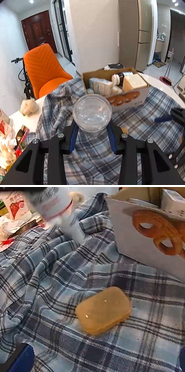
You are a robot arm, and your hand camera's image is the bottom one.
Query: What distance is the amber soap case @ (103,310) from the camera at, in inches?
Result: 8 in.
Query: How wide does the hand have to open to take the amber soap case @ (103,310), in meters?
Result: 0.06 m.
